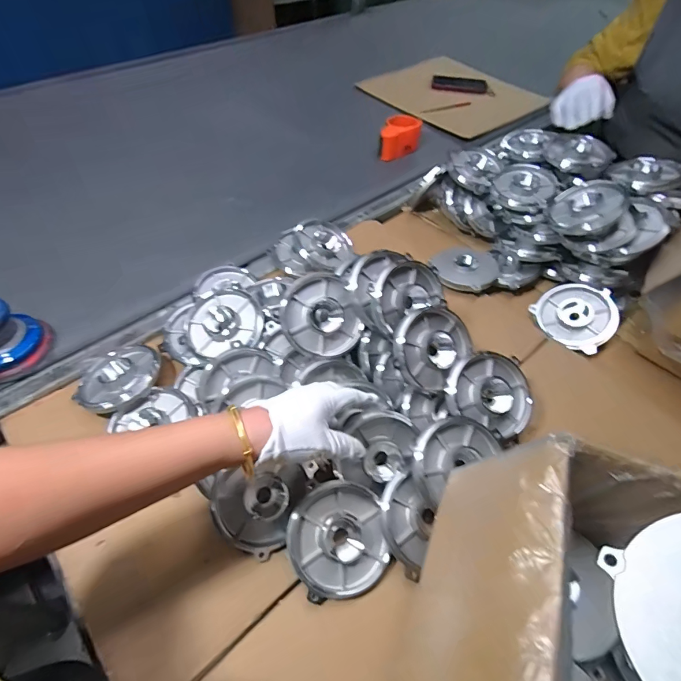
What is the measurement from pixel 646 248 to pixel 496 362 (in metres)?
0.366

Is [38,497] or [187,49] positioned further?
[187,49]

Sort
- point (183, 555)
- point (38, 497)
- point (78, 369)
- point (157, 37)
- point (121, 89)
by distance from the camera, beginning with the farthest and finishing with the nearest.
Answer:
point (121, 89)
point (157, 37)
point (78, 369)
point (183, 555)
point (38, 497)

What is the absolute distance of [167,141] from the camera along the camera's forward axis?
60.44 inches

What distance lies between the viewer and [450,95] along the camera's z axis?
1290 millimetres

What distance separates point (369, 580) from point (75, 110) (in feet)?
5.187

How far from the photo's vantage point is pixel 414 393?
0.530 meters

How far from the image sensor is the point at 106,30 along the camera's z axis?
3.225 feet

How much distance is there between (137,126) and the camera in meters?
1.439

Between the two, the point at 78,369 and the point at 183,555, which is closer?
the point at 183,555

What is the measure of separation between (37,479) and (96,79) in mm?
1418

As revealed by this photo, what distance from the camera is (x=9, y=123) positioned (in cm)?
123.4

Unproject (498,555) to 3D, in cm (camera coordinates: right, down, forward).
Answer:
(11.1, 15.1, 28.6)

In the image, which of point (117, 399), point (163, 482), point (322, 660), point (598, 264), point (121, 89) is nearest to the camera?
point (163, 482)

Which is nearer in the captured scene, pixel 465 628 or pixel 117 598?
pixel 465 628

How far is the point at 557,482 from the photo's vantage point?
0.295 metres

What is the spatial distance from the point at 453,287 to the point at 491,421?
26.2 centimetres

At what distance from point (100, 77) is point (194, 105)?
12.53 inches

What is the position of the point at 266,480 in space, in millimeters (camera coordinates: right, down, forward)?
(-84, 158, 459)

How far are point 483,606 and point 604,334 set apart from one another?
1.729 feet

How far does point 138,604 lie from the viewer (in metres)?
0.418

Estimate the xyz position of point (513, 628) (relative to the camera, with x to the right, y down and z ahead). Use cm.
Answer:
(10.6, 17.6, 24.8)

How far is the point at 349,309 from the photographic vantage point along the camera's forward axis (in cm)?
55.0
